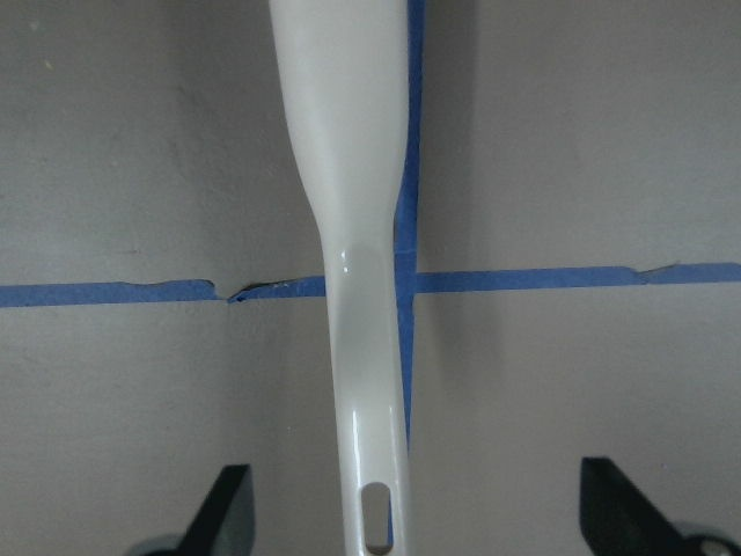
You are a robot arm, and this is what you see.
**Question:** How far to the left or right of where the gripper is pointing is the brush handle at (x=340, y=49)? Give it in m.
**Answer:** About 0.021 m left, I think.

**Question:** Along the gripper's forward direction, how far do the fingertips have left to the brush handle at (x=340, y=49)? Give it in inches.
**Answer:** Something like 0.2 in.

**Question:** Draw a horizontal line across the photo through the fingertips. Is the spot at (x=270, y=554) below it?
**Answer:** Yes.

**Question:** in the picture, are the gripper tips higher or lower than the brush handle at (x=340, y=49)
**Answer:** The gripper tips are lower in the picture.

